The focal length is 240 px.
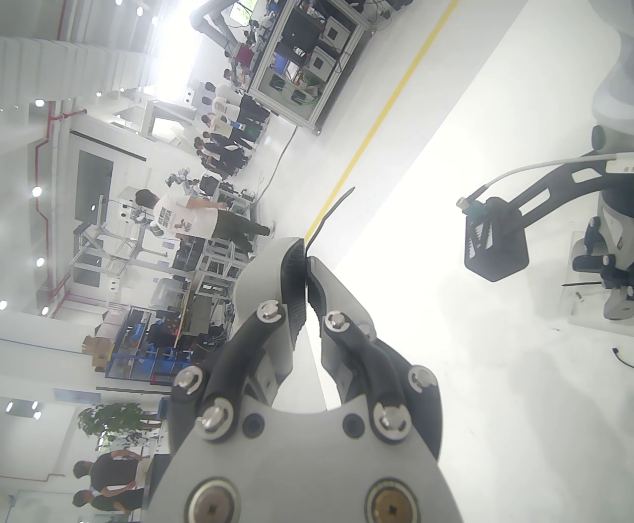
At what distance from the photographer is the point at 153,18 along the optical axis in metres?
4.392

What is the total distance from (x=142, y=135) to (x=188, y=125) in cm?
108.4

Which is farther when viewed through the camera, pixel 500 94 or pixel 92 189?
pixel 92 189

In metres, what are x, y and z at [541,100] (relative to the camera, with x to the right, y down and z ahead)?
(0.357, -0.245, 0.325)

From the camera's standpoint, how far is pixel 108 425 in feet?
14.006

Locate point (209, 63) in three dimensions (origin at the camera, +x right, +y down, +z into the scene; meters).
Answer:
(-2.170, -4.361, 4.993)

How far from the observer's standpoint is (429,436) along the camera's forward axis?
6.2cm

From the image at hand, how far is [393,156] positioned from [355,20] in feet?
6.300

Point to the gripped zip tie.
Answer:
(331, 210)

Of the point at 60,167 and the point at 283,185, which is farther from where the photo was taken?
the point at 60,167

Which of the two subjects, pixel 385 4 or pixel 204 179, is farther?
pixel 204 179

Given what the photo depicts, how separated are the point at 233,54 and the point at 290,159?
61.55 inches

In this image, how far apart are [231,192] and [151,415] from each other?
4976 millimetres

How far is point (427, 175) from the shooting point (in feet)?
1.579

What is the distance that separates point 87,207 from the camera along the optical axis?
212.52 inches

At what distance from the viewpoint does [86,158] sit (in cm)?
508.7

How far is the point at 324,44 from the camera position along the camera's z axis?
8.041ft

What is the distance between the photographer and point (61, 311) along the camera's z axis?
5.329 m
